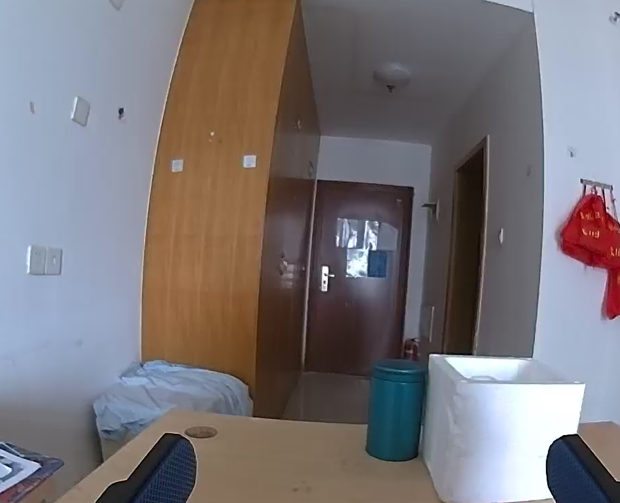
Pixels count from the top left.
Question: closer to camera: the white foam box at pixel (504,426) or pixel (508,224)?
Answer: white foam box at pixel (504,426)

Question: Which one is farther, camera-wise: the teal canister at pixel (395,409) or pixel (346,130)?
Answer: pixel (346,130)

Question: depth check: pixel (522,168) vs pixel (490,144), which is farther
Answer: pixel (490,144)

